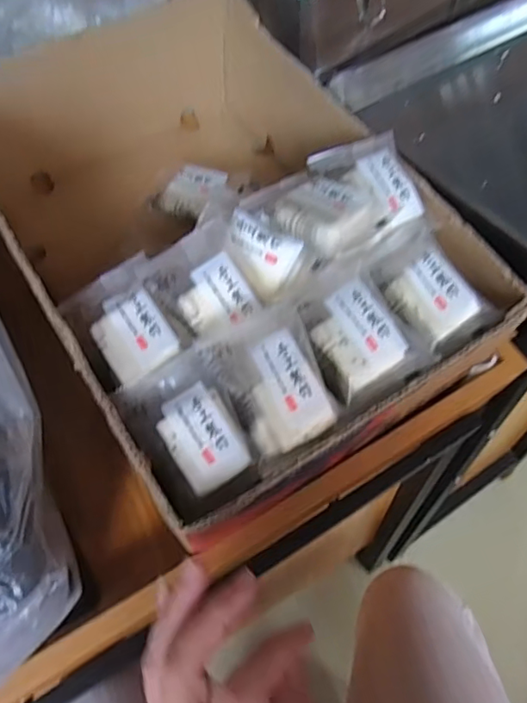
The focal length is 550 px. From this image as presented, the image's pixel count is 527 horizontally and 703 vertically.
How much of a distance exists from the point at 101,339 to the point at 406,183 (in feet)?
0.821

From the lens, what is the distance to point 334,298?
375mm

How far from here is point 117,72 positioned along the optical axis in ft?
1.844

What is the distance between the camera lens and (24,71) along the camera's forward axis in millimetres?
509

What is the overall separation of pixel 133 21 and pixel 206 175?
164mm

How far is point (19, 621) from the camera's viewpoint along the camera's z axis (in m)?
0.268

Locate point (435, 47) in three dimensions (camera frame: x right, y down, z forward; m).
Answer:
(0.221, -0.391, 0.712)

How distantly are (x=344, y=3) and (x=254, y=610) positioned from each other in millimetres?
747

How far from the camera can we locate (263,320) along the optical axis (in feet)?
1.205

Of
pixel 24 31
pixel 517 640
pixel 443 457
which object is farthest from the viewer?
pixel 517 640

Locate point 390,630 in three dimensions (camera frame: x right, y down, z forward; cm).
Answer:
(12.6, 27.5, 54.7)

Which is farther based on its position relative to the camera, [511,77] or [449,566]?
[449,566]

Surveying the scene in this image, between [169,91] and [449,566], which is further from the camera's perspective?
[449,566]

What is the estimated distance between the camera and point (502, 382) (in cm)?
47.7

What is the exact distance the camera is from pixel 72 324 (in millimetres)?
384

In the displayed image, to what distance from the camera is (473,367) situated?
46.3 cm

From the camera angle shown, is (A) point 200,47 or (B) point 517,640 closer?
(A) point 200,47

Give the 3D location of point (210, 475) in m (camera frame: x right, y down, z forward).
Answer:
(-0.033, 0.077, 0.343)

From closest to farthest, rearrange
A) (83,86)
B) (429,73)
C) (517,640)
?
(83,86), (429,73), (517,640)

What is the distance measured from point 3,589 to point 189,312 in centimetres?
19.8

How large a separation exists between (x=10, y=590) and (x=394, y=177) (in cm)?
36.1

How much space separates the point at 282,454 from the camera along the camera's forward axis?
34.6 cm

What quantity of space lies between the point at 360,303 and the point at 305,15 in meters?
0.393
